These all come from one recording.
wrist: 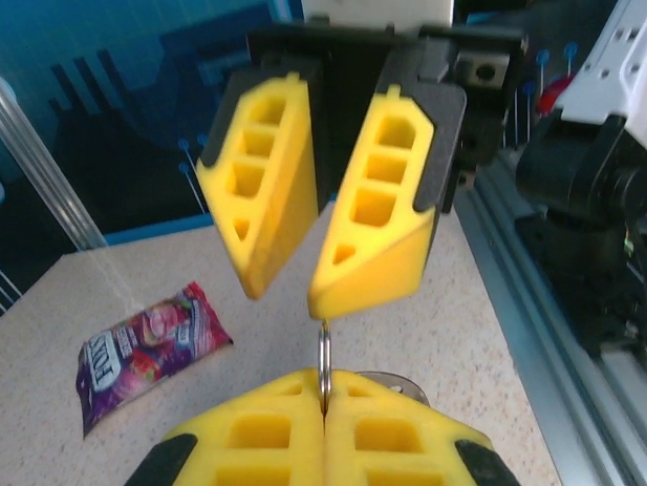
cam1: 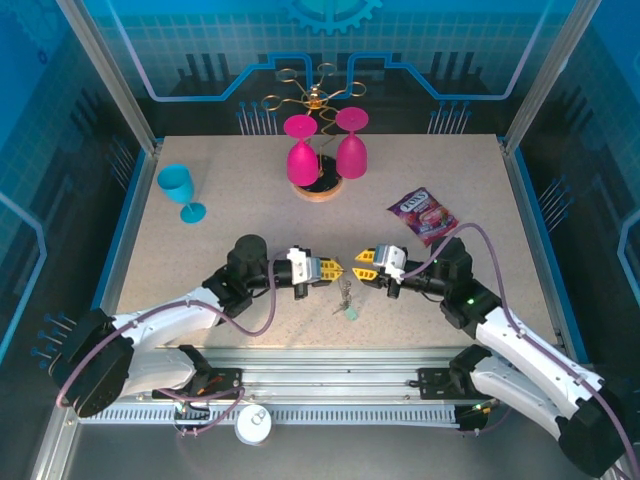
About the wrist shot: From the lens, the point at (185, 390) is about 15.8 inches away.
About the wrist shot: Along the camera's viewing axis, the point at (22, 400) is 17.8 inches out.
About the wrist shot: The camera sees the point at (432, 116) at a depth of 4.4 inches.
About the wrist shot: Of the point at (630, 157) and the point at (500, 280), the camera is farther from the point at (500, 280).
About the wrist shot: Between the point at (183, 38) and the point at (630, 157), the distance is 23.0 inches.
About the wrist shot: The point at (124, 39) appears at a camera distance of 24.0 inches.
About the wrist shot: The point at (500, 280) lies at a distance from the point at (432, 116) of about 13.7 inches.
